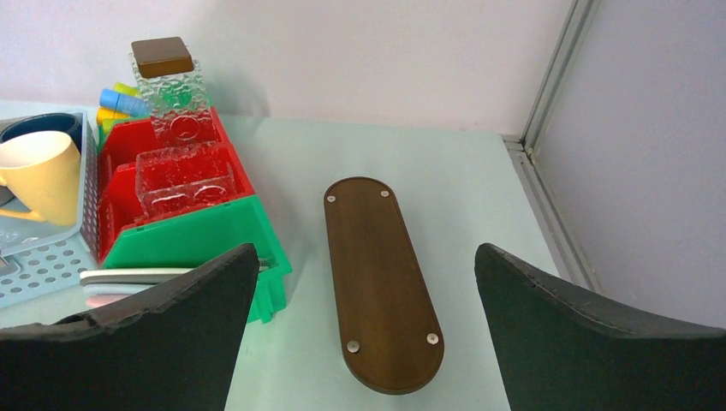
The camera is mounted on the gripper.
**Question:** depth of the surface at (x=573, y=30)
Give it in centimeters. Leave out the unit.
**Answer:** 58.6

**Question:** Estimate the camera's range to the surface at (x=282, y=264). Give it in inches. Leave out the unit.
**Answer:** 14.2

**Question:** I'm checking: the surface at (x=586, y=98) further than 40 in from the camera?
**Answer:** no

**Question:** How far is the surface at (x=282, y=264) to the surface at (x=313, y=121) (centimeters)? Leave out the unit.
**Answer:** 41.8

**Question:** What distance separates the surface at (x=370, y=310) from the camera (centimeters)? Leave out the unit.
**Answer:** 38.9

